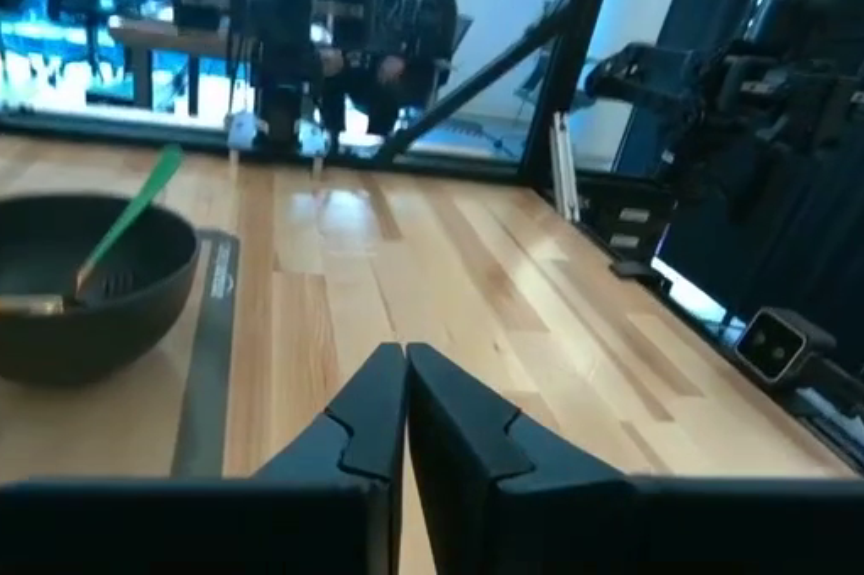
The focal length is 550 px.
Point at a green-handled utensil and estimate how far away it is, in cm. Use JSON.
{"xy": [168, 166], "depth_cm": 37.0}
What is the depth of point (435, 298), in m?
0.461
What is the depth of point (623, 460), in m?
0.320
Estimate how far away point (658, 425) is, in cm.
35.4
